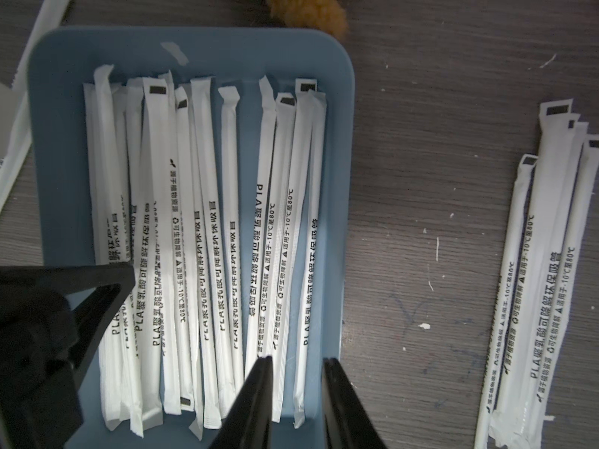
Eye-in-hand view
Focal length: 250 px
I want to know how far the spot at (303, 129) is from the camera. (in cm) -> 16.9 cm.
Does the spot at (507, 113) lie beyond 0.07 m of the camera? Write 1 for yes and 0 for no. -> 1
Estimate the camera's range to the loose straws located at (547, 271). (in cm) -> 17.6 cm.
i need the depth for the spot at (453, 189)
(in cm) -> 17.7 cm.
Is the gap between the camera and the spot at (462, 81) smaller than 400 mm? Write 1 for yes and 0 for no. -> 1
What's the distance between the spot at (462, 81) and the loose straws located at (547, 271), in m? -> 0.140 m.
